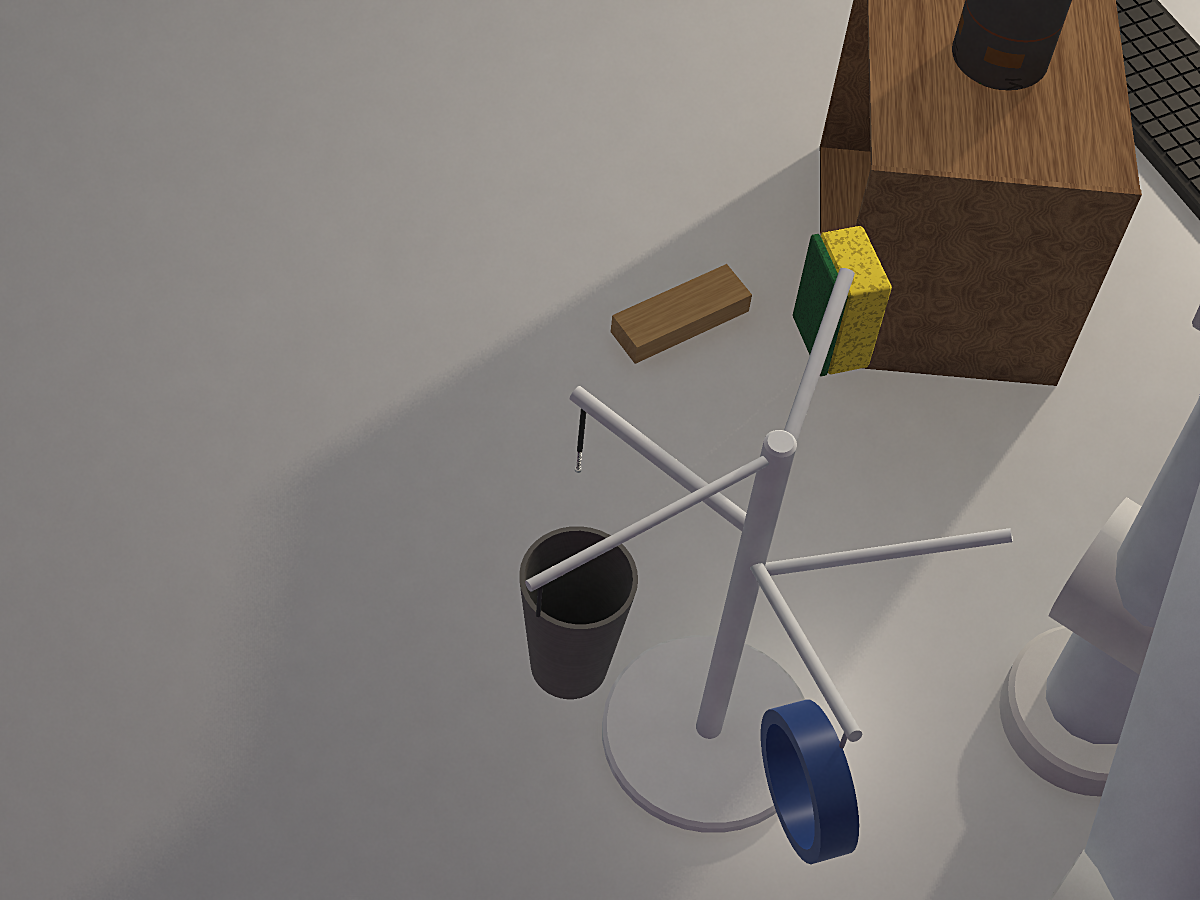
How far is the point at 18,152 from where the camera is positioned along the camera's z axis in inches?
66.31

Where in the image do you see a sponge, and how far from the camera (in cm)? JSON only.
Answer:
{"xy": [858, 301], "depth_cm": 121.3}

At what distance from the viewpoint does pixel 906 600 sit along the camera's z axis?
1482 millimetres

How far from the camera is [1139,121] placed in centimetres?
177.2

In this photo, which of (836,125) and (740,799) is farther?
(836,125)

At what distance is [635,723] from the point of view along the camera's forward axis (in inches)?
54.82

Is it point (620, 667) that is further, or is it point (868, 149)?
point (868, 149)

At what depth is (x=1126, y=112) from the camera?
4.790 feet

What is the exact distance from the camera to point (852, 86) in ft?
5.505

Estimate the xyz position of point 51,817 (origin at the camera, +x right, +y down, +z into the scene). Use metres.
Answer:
(-0.388, 0.260, 1.338)

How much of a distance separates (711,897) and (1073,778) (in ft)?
0.919

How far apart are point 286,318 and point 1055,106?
2.133 feet

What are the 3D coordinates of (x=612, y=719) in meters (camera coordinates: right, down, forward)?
(0.009, 0.198, 1.393)

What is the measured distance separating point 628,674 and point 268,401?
0.384 m

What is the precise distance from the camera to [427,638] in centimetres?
143.7

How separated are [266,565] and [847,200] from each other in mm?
625

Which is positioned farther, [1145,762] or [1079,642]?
[1079,642]

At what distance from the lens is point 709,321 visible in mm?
1611
